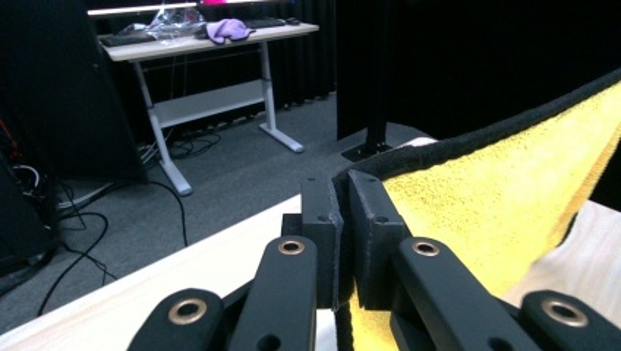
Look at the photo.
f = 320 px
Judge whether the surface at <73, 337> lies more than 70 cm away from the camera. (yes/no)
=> No
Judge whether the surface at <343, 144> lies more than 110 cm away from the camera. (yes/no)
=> Yes
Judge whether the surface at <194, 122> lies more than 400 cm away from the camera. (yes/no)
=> No
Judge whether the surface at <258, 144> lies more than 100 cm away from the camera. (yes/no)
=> Yes
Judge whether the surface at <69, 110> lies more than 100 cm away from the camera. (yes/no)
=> Yes
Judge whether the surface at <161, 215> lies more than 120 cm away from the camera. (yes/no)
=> Yes
